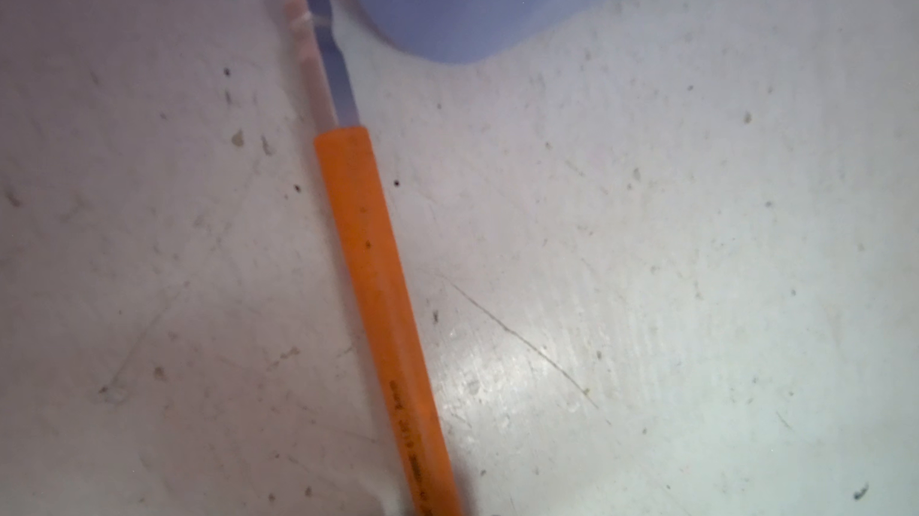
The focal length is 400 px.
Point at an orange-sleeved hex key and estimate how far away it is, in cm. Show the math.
Pixel: (343, 148)
Opposite edges: (367, 341), (416, 328)
Size in pixels = √((416 - 367)² + (341 - 328)²) = 51 px
Real size ≈ 1.0 cm
Distance from the camera = focal length · real size / size in pixels = 400 · 1.0 / 51 = 7.8 cm
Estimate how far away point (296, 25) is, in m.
0.072
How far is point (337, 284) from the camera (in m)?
0.084
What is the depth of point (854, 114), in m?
0.108
